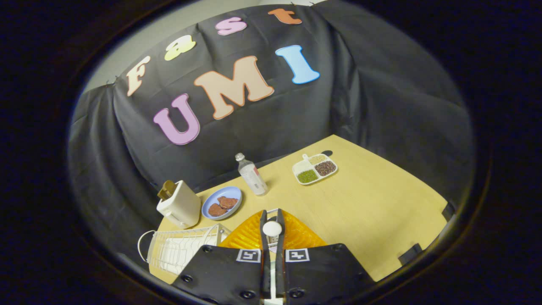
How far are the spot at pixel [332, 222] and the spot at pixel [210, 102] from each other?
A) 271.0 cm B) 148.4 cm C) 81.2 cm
C) 81.2 cm
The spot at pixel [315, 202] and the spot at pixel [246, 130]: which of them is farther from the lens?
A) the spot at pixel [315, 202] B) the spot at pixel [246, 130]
B) the spot at pixel [246, 130]
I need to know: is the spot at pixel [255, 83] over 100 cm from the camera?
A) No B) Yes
A) No
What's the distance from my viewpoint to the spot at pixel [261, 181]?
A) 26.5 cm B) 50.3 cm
B) 50.3 cm
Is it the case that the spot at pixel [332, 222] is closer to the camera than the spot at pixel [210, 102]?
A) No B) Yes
B) Yes
